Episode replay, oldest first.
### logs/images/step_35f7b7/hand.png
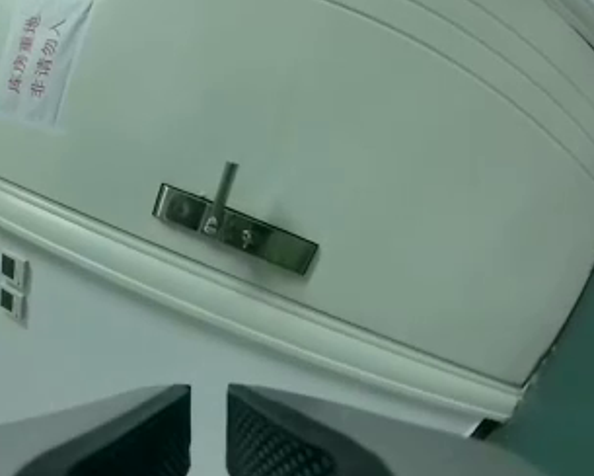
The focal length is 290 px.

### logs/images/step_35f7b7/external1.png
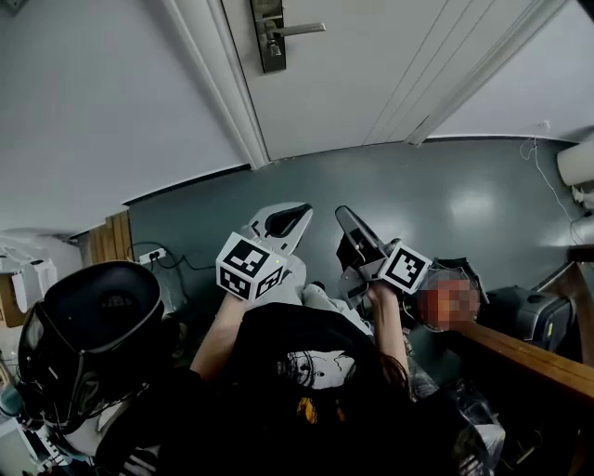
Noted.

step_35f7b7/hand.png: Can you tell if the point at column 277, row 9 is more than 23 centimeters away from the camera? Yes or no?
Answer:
Yes.
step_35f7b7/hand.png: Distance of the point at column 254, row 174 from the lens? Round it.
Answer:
55 centimeters.
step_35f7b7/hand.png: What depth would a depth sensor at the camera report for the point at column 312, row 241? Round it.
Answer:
59 centimeters.
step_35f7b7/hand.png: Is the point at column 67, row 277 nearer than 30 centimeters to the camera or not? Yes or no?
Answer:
No.
